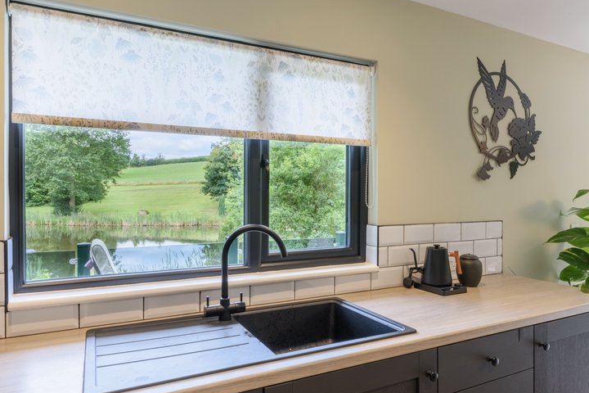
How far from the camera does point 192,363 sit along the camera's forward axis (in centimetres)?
109

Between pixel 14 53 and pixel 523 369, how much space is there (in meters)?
2.22

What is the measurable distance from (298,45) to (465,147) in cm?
118

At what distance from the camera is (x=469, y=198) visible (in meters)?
2.29

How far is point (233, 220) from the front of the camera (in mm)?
1780

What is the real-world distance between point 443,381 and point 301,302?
2.10ft

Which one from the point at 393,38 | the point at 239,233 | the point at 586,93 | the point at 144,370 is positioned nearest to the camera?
the point at 144,370

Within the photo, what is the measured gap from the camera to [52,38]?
4.50 ft

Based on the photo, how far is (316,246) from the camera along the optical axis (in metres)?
1.96

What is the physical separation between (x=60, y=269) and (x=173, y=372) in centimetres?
75

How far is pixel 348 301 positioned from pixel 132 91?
1.26m

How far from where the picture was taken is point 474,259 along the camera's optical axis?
2.00m

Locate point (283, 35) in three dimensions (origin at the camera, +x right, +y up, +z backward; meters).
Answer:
(-0.05, 0.73, -1.74)

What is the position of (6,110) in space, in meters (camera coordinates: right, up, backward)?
(-0.97, 0.29, -1.30)

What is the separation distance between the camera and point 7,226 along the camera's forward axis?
133 cm

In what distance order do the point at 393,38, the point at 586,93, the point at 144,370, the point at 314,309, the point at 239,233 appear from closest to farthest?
the point at 144,370 → the point at 239,233 → the point at 314,309 → the point at 393,38 → the point at 586,93

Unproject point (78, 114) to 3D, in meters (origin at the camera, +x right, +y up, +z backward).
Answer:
(-0.78, 0.30, -1.40)

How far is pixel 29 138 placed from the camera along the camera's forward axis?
55.8 inches

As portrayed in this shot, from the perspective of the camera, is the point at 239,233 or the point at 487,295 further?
the point at 487,295

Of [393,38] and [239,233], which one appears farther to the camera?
[393,38]

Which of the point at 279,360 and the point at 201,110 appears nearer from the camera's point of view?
the point at 279,360

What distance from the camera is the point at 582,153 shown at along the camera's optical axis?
281 cm

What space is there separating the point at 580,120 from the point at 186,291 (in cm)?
295
